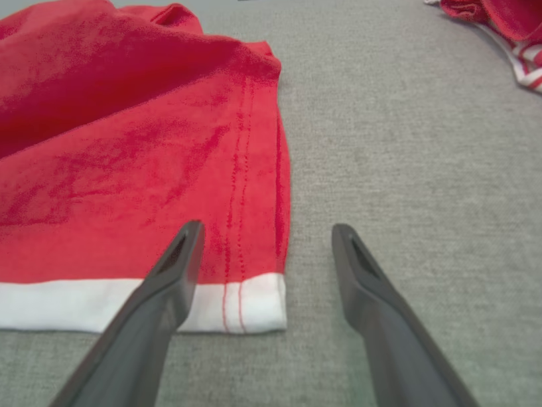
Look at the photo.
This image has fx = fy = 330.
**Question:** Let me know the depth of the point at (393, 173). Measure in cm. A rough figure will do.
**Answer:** 13cm

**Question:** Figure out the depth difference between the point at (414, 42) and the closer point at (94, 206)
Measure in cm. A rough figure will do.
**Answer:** 7cm

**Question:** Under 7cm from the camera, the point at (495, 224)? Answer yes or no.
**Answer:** no

